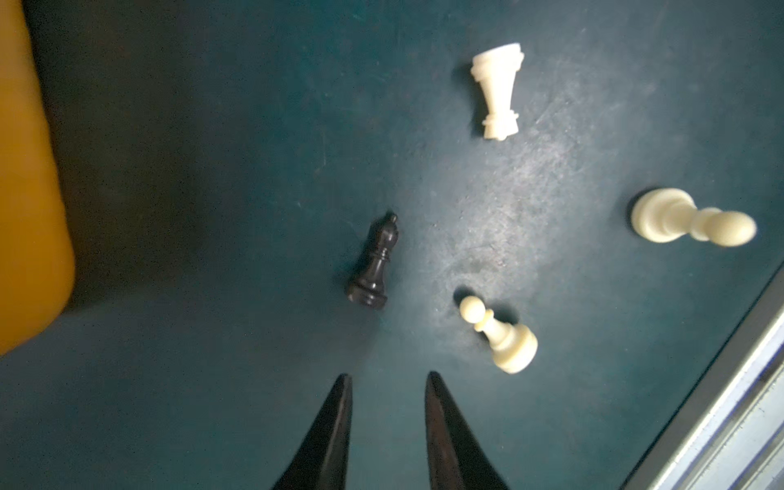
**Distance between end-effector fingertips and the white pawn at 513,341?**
Distance from the claw tips to the white pawn at 513,341 is estimated at 59 mm.

